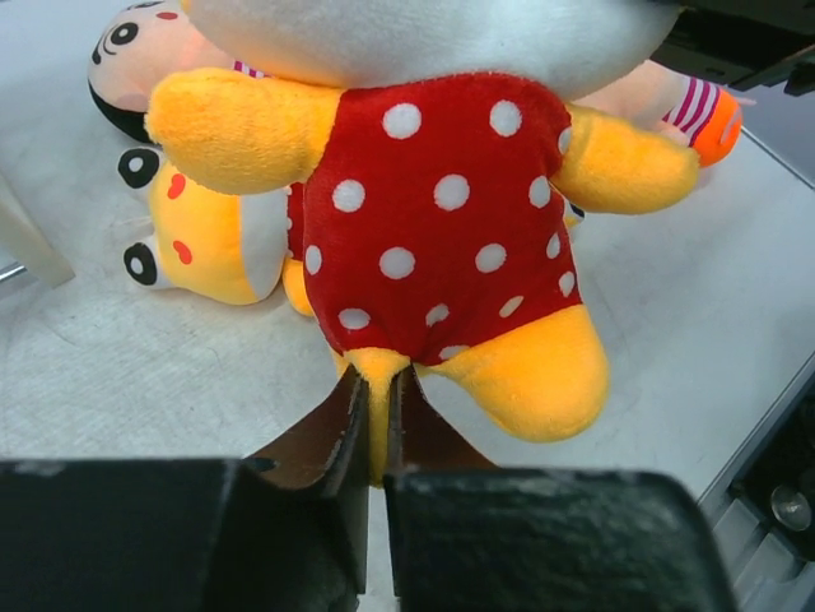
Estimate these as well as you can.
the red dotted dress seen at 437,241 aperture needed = 6.7 centimeters.
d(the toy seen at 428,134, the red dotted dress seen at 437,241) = 2.5 centimeters.
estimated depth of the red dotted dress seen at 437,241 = 12.1 centimeters.
